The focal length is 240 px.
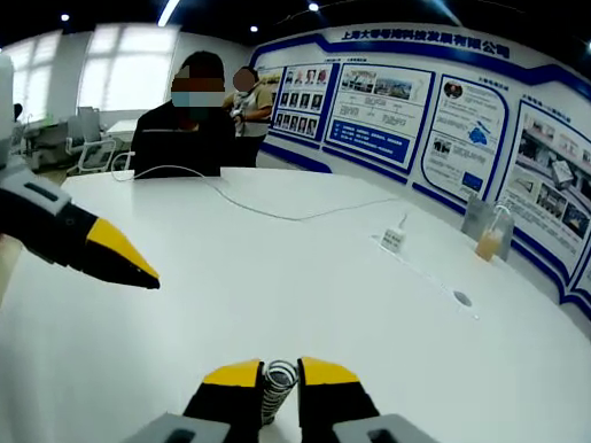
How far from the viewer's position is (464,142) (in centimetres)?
159.8

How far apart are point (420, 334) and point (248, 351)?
7.70 inches

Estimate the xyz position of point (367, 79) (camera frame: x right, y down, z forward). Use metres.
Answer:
(0.800, -1.564, 2.235)

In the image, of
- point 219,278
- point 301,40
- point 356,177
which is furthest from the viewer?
point 301,40

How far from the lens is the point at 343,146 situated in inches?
104.46

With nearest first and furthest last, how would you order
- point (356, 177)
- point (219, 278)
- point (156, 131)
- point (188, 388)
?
point (188, 388), point (219, 278), point (156, 131), point (356, 177)

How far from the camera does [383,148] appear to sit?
225.8cm

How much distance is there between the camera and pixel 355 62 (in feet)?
7.589

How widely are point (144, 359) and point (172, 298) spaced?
7.3 centimetres

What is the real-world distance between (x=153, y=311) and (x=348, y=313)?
0.645 feet

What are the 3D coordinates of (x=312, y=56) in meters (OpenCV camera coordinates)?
(0.270, -2.301, 2.788)

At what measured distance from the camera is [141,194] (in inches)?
15.81

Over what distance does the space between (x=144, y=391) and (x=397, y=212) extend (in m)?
0.764

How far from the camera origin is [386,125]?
2184 millimetres

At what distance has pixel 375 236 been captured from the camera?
474 millimetres

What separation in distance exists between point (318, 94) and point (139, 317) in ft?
10.536

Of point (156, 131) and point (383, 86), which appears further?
point (383, 86)

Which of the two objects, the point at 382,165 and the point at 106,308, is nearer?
the point at 106,308

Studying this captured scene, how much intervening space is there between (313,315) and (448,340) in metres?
0.178

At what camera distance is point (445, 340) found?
22.6cm

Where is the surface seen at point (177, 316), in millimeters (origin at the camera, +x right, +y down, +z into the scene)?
(-103, 81, 181)

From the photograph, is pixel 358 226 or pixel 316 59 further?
pixel 316 59

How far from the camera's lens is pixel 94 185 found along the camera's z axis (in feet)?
1.303
